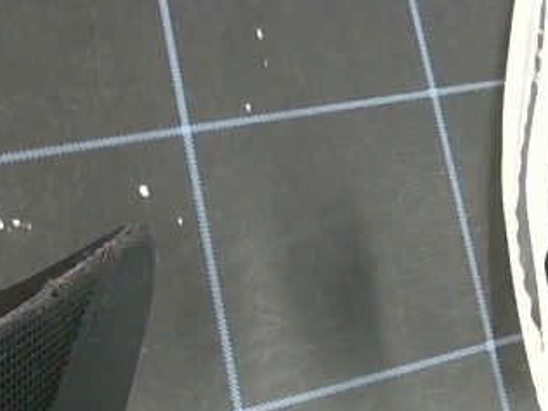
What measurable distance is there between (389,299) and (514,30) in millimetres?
132

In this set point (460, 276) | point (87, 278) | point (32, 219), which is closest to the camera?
point (87, 278)

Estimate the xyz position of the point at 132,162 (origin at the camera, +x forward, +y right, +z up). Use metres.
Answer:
(0.262, -0.052, 0.016)

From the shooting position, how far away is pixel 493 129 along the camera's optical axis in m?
0.28

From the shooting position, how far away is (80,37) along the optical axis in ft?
0.87

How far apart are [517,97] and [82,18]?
18.1 cm

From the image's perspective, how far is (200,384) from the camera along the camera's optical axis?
0.839 feet

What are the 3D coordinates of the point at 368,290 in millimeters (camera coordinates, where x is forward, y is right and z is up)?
(269, 38, -33)

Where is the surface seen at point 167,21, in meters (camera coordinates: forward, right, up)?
(0.270, -0.041, 0.072)

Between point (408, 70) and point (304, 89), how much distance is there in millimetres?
46

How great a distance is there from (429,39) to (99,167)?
0.14 meters

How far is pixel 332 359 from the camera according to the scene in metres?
0.26

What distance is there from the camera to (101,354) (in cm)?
12.6

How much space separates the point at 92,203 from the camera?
258mm

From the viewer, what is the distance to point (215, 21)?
0.27 m

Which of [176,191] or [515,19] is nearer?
[176,191]

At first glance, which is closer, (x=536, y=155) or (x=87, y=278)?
(x=87, y=278)

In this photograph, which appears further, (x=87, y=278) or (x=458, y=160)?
(x=458, y=160)

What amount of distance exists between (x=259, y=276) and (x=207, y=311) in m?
0.02

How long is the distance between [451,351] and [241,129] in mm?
122

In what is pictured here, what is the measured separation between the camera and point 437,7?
0.943 ft

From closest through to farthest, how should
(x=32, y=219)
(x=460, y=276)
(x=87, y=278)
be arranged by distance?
(x=87, y=278) < (x=32, y=219) < (x=460, y=276)

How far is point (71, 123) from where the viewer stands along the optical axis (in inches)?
10.24
